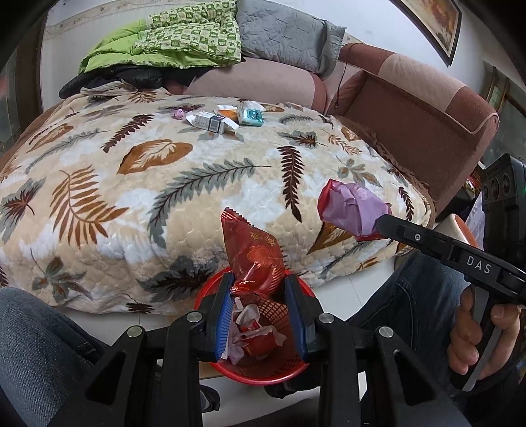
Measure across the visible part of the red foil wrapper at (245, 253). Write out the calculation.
Actual size ≈ 3.6 cm
Opposite edges: (227, 257), (279, 247)
Size in pixels = √((279 − 227)² + (257 − 247)²) = 53 px
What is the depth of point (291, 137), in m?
0.532
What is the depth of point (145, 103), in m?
0.510
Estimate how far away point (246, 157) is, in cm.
37.6
